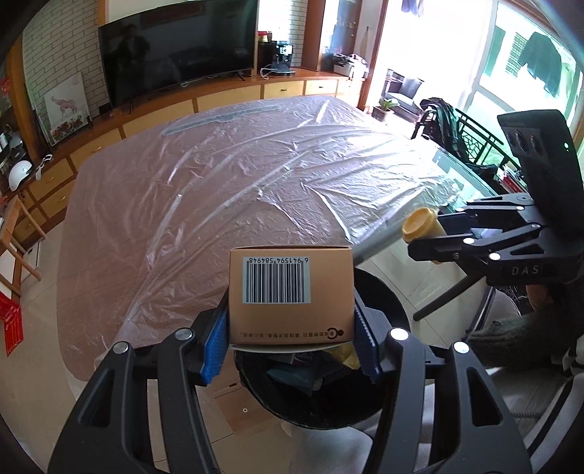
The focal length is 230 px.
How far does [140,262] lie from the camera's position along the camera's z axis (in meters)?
0.192

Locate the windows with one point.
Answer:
(511,73)

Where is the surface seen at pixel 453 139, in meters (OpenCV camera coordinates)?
(1.395, -0.837, 1.389)

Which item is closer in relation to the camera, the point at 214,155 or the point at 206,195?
the point at 206,195

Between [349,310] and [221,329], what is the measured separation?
0.051 meters

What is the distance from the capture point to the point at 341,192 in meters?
0.278

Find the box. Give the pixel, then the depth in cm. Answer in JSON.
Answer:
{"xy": [290, 295], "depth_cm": 8.2}

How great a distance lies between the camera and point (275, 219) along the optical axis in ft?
0.789

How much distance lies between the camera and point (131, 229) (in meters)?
0.215

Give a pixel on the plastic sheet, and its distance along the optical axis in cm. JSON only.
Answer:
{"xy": [237, 175], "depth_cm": 28.1}

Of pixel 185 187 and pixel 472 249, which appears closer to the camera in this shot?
pixel 472 249

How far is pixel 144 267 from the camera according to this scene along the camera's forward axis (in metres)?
0.189

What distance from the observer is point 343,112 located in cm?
45.8

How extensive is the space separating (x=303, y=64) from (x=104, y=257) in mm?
2624

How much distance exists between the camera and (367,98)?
2112 millimetres

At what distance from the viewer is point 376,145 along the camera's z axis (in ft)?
1.224

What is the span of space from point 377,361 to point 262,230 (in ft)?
0.604

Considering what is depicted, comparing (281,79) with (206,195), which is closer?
(206,195)

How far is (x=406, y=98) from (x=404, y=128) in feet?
2.019

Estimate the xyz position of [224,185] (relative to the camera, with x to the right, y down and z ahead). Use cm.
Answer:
(-8.1, -6.6, 26.8)
